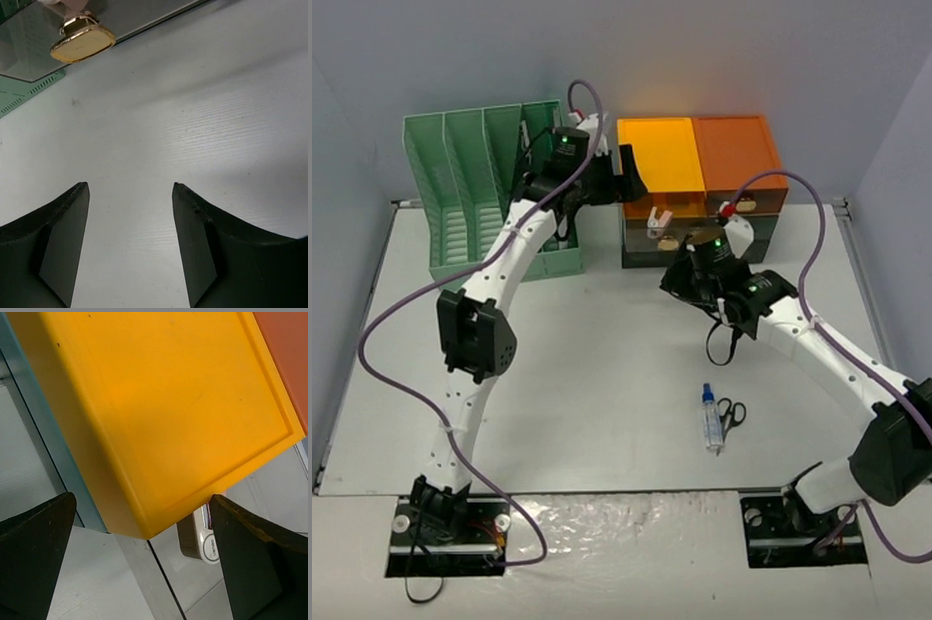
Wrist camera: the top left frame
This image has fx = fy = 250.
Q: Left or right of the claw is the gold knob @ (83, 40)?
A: Looks like left.
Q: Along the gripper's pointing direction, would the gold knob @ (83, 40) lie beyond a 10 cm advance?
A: No.
